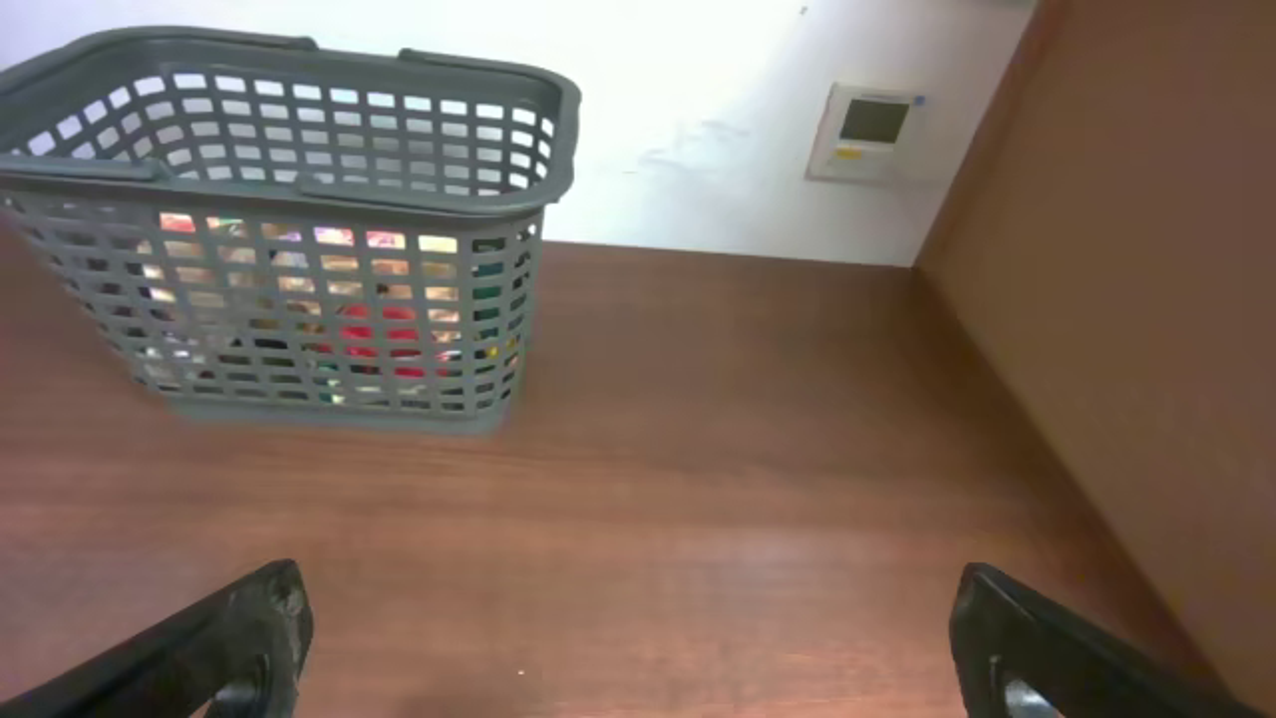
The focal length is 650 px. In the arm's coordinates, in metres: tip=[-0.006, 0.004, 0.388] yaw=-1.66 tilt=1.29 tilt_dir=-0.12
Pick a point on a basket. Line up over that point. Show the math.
Basket: pixel (276, 196)
Spot straight below the gripper: below the picture
Gap right in the picture ~ -0.218 m
Gap up in the picture ~ 0.331 m
Picture right, in the arm's axes = (cos(yaw), sin(yaw)) = (cos(-1.66), sin(-1.66)) = (-0.089, -0.996)
Picture up, in the arm's axes = (-sin(yaw), cos(yaw)) = (0.996, -0.089)
Move = gap right * picture right + gap up * picture up = -0.218 * (-0.089, -0.996) + 0.331 * (0.996, -0.089) = (0.349, 0.188) m
New position = tip + move = (-0.006, 0.004) + (0.349, 0.188) = (0.343, 0.192) m
Distance to move = sqrt(0.349**2 + 0.188**2) = 0.396 m
Already lined up (within 0.02 m)? 0.396 >= 0.02, so no
